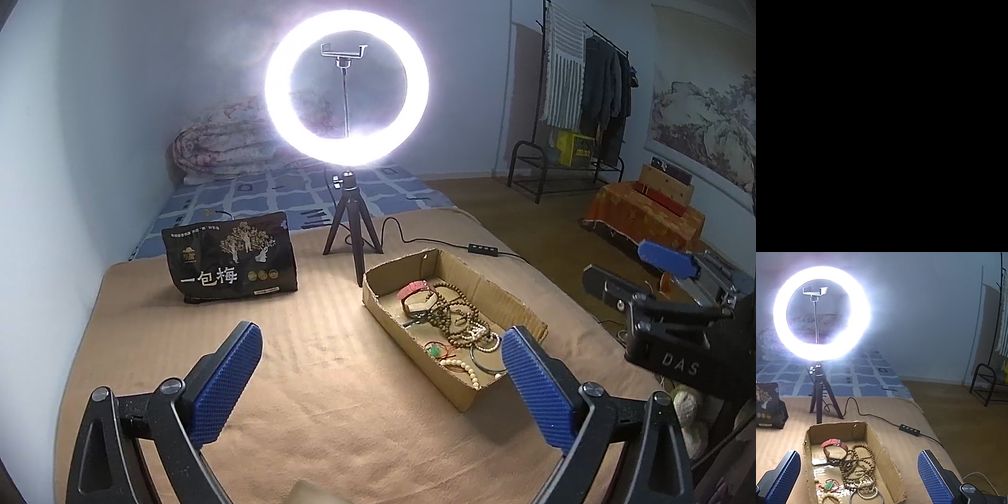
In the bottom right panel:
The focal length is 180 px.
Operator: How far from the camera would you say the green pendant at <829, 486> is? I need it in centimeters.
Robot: 31.9 cm
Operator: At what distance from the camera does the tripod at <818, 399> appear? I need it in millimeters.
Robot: 501 mm
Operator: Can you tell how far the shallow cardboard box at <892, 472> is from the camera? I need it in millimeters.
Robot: 339 mm
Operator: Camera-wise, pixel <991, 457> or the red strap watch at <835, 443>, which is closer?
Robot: the red strap watch at <835, 443>
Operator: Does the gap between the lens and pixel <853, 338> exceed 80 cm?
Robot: no
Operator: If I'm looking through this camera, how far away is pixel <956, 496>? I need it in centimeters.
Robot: 6.7 cm
